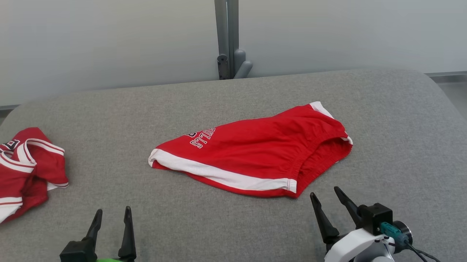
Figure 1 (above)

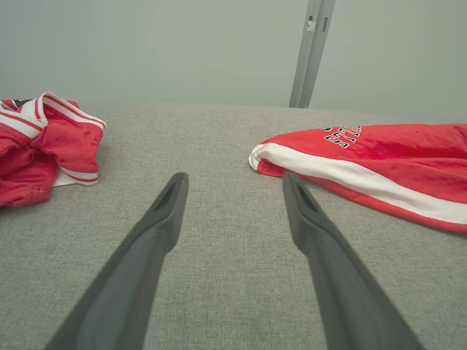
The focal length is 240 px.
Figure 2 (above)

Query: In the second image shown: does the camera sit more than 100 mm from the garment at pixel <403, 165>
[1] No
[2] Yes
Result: [2] Yes
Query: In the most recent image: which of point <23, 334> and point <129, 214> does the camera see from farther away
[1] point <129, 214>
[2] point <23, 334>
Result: [1] point <129, 214>
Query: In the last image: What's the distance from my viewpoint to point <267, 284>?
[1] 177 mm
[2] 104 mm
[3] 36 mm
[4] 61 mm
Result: [1] 177 mm
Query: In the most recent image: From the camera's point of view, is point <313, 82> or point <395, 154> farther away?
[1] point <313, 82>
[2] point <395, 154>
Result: [1] point <313, 82>
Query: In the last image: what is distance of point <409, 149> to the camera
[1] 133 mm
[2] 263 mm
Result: [2] 263 mm
